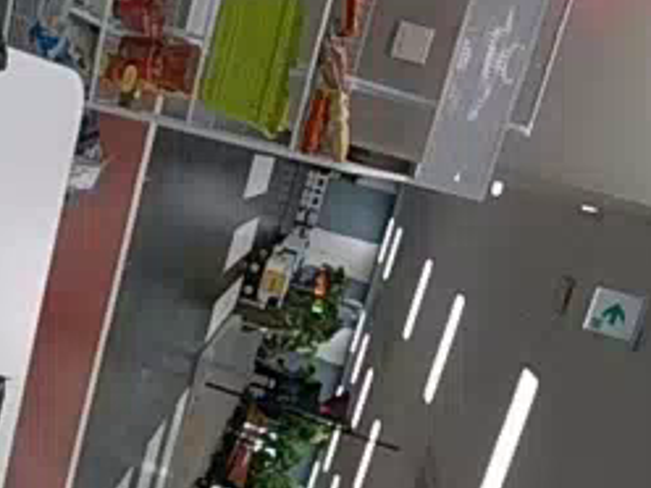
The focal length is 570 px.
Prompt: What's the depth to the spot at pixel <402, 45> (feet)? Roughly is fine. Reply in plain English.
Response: Relative to the camera, the spot at pixel <402, 45> sits at a depth of 7 ft.

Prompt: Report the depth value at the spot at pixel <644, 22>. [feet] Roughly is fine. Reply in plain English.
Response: In camera coordinates, the spot at pixel <644, 22> has a depth of 7 ft.

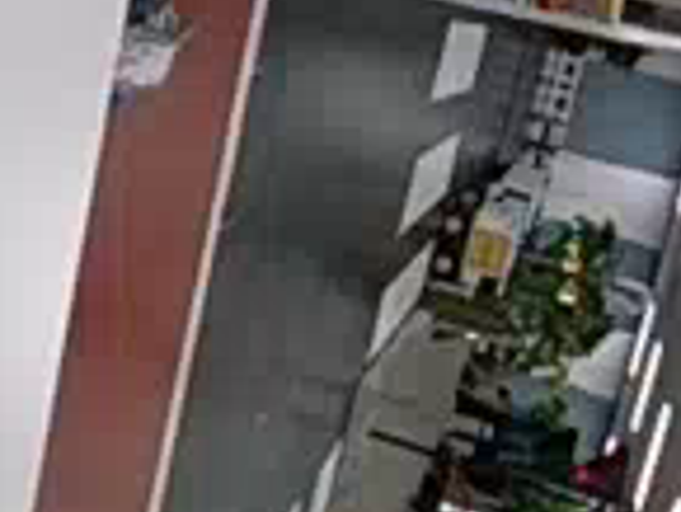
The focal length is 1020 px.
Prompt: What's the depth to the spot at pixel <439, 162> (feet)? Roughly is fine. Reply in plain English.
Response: Relative to the camera, the spot at pixel <439, 162> sits at a depth of 25 ft.

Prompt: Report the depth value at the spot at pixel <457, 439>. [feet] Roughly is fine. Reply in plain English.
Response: In camera coordinates, the spot at pixel <457, 439> has a depth of 35 ft.

